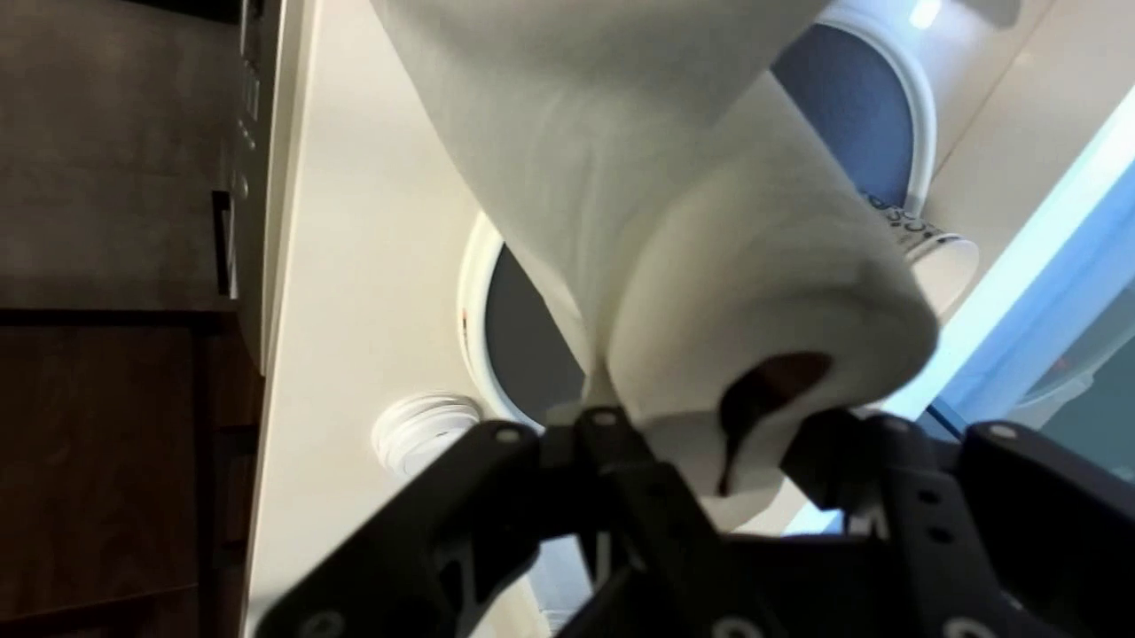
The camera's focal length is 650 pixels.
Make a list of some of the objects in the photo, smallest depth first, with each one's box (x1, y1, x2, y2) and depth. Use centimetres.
1. white paper cup: [866, 195, 979, 316], 48.8 cm
2. white plastic lid: [372, 393, 481, 478], 53.4 cm

